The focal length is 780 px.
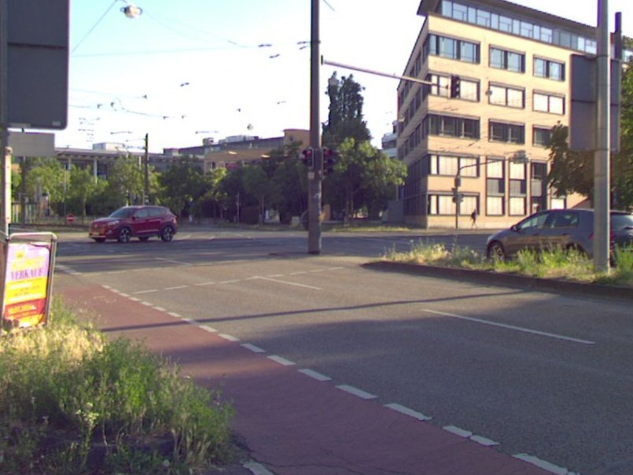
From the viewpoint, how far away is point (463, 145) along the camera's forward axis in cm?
7406

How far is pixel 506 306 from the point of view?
11194 mm

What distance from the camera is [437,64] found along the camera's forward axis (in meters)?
71.4

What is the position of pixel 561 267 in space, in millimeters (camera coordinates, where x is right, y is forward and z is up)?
(4407, 14688, -516)

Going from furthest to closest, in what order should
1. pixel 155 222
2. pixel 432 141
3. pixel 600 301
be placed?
1. pixel 432 141
2. pixel 155 222
3. pixel 600 301

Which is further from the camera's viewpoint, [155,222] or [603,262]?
[155,222]

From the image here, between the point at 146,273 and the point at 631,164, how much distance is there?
932 inches

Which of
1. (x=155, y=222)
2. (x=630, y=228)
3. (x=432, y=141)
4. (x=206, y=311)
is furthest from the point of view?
(x=432, y=141)

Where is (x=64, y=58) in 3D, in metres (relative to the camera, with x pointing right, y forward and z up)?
(-2.57, 7.75, 1.77)

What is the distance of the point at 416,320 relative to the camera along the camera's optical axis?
985 cm

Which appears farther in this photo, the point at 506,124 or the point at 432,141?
the point at 506,124

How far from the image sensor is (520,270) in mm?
14307

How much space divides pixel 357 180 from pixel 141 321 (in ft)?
191

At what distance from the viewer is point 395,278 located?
15.3 metres

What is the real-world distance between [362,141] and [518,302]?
56.8 m

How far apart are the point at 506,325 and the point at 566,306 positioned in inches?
78.2

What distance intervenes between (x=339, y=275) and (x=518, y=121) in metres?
68.2

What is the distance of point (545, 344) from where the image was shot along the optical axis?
27.0ft

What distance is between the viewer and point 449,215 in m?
73.1

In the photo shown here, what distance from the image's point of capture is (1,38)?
748cm

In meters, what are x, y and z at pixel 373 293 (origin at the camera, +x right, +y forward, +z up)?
(0.90, 12.76, -0.88)

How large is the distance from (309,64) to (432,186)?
48402 millimetres

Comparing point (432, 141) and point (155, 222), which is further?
point (432, 141)
